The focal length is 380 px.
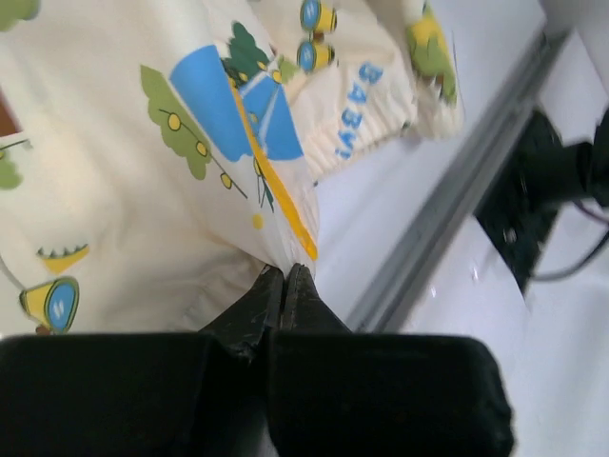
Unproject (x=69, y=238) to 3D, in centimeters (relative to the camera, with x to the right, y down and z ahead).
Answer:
(-9.8, 0.3, 15.5)

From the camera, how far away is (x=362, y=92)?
9.05 inches

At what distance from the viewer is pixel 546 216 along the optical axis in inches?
16.36

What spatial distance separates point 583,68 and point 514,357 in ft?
1.420

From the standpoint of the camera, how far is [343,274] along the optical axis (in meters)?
0.275

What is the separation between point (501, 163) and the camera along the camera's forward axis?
38.0 centimetres

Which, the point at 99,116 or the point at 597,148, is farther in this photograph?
the point at 597,148

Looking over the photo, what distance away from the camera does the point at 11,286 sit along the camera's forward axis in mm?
149

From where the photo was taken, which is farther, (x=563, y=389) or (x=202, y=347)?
(x=563, y=389)

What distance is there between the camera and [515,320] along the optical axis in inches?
14.83

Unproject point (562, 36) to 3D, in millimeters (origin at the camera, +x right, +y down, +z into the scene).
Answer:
(361, -272, 516)

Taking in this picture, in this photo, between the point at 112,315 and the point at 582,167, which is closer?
the point at 112,315

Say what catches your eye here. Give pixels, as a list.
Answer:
- yellow zipper (271, 182)

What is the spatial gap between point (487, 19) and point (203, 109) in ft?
1.405

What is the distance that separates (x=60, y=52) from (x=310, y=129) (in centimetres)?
12.6

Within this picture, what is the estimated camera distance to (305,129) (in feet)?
0.726

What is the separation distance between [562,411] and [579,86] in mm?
423

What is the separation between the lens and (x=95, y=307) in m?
0.160
